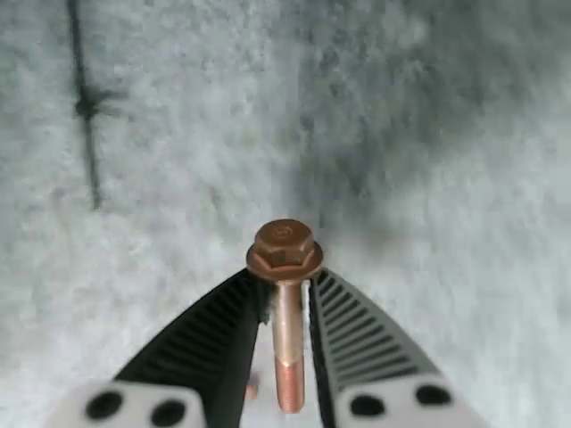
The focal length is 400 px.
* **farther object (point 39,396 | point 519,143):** point 39,396
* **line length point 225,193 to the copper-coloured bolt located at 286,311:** 4.4 cm
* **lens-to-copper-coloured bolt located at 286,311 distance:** 11.8 cm
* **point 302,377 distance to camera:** 13.9 cm
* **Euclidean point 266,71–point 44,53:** 6.4 cm
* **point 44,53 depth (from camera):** 11.5 cm
